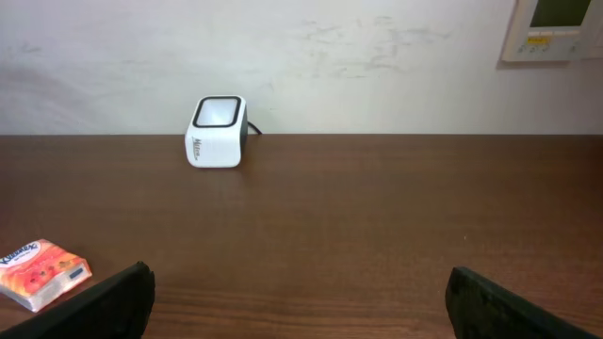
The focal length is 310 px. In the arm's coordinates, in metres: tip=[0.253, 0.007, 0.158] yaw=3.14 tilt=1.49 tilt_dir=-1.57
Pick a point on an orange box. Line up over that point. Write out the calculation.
Orange box: pixel (42, 274)
Spot straight below the gripper: below the picture
Gap right in the picture ~ -0.244 m
Gap up in the picture ~ 0.133 m
Picture right, in the arm's axes = (cos(yaw), sin(yaw)) = (cos(3.14), sin(3.14)) = (-1.000, 0.002)
Picture up, in the arm's axes = (-sin(yaw), cos(yaw)) = (-0.002, -1.000)
Move = gap right * picture right + gap up * picture up = -0.244 * (-1.000, 0.002) + 0.133 * (-0.002, -1.000) = (0.244, -0.133) m
New position = tip + move = (0.253, 0.007) + (0.244, -0.133) = (0.497, -0.126) m
Length of the move = sqrt(0.244**2 + (-0.133)**2) = 0.278 m
Lined up already (within 0.02 m)? 0.278 >= 0.02, so no
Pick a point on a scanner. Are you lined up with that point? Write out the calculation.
Scanner: pixel (218, 133)
Spot straight below the gripper: below the picture
Gap right in the picture ~ -0.134 m
Gap up in the picture ~ 0.386 m
Picture right, in the arm's axes = (cos(yaw), sin(yaw)) = (cos(3.14), sin(3.14)) = (-1.000, 0.002)
Picture up, in the arm's axes = (-sin(yaw), cos(yaw)) = (-0.002, -1.000)
Move = gap right * picture right + gap up * picture up = -0.134 * (-1.000, 0.002) + 0.386 * (-0.002, -1.000) = (0.133, -0.386) m
New position = tip + move = (0.253, 0.007) + (0.133, -0.386) = (0.386, -0.379) m
Length of the move = sqrt(0.133**2 + (-0.386)**2) = 0.408 m
Lined up (within 0.02 m)? 0.408 >= 0.02, so no
